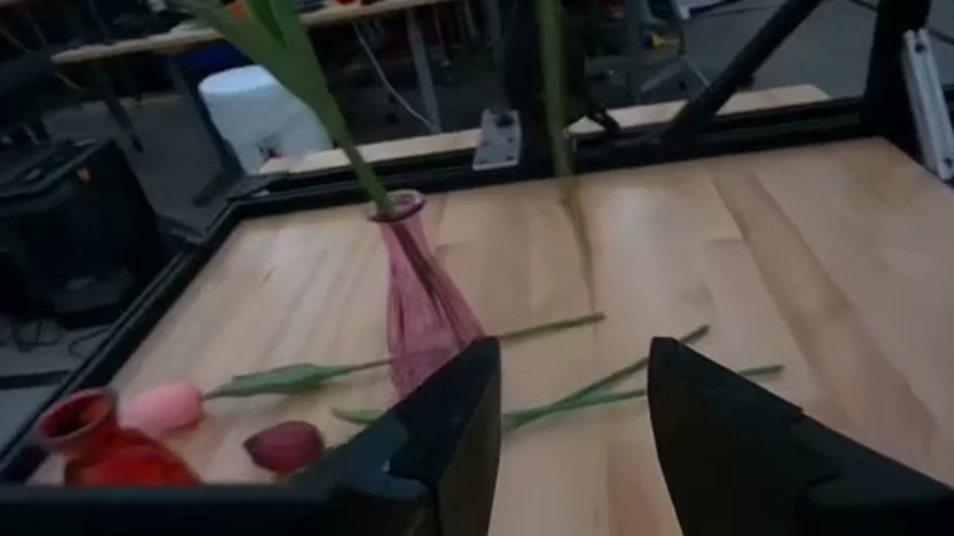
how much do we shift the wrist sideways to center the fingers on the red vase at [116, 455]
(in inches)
Close to 8.4 in left.
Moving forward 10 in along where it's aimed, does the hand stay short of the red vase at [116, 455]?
no
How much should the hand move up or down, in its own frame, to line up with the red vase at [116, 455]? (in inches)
Move the gripper 5.3 in down.
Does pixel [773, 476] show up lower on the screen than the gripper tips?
Yes.
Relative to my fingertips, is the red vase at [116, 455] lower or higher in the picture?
The red vase at [116, 455] is lower in the picture.
